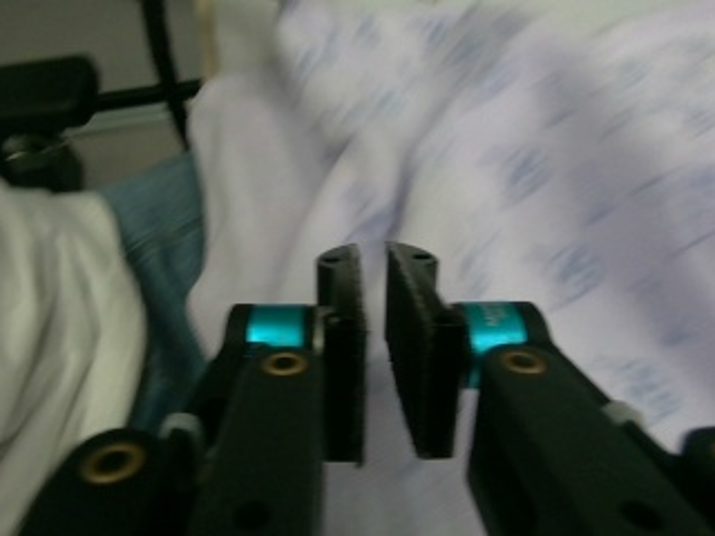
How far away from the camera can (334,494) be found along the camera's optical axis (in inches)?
6.16

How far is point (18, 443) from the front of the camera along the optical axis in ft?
0.714

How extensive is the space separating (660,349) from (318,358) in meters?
0.173

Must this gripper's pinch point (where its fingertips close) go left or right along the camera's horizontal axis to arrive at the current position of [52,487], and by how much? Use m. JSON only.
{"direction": "left", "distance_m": 0.033}

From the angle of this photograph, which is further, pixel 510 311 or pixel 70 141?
pixel 70 141

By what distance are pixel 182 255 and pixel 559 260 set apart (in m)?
0.242

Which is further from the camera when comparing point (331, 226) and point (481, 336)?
point (331, 226)

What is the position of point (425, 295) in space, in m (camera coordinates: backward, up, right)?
(-0.089, -0.005, 0.012)

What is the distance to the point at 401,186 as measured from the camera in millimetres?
240

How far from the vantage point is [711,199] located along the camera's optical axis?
0.237 m

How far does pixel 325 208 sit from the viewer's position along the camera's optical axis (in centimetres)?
23.1

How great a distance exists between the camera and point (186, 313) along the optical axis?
1.008 feet

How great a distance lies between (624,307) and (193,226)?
27.7 centimetres

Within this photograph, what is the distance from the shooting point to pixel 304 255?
217 millimetres

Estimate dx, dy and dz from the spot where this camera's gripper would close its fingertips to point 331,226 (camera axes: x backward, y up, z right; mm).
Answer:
(-113, 26, -13)

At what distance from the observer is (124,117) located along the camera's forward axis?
131.0cm

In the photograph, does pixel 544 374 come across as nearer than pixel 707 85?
Yes

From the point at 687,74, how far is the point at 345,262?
306mm

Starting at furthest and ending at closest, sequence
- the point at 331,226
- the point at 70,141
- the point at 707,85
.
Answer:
the point at 70,141, the point at 707,85, the point at 331,226

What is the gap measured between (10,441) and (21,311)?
2.47 inches

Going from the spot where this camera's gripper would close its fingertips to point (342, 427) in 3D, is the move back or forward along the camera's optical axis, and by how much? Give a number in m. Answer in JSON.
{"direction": "back", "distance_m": 0.029}

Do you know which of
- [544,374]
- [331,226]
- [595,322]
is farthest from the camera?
[331,226]

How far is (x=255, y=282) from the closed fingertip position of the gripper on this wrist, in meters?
0.110

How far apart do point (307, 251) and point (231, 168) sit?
0.076 meters

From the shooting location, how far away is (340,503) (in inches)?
6.12

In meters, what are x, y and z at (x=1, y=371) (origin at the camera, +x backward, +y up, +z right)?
(-0.213, -0.048, -0.166)

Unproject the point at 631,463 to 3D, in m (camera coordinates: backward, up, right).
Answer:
(-0.054, -0.021, 0.029)
